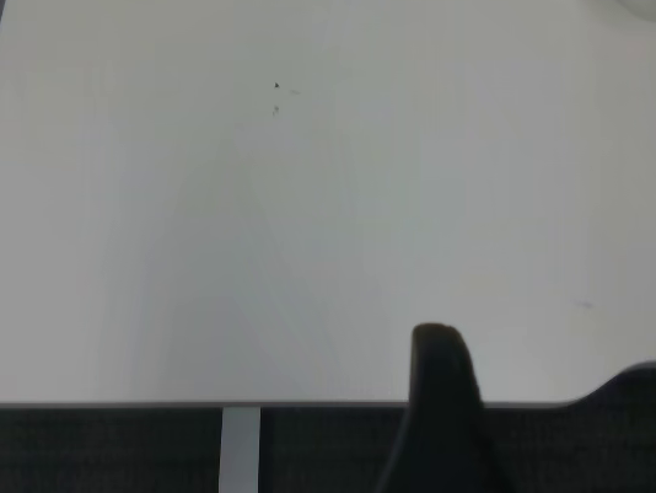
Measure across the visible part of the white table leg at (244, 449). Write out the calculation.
True span ≈ 6.2 cm
Edges: (220, 449), (258, 450)
Span in the image = √((258 - 220)² + (450 - 449)²) = 38 px
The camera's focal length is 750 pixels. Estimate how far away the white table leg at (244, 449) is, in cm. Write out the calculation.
Depth = focal length × true span / span in the image = 750 × 6.2 / 38 = 122.4 cm
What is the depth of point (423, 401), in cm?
10.1
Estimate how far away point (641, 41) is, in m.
0.606
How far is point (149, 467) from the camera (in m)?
1.242
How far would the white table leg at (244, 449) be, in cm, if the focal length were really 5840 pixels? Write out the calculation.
Depth = focal length × true span / span in the image = 5840 × 6.2 / 38 = 952.8 cm
